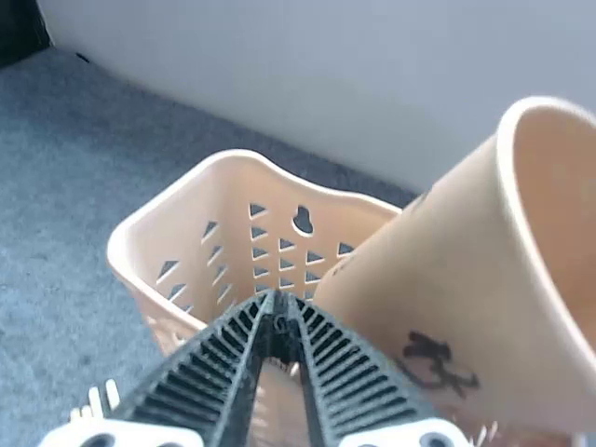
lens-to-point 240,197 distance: 188 millimeters
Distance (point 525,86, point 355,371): 290 millimeters
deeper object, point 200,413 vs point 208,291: point 208,291
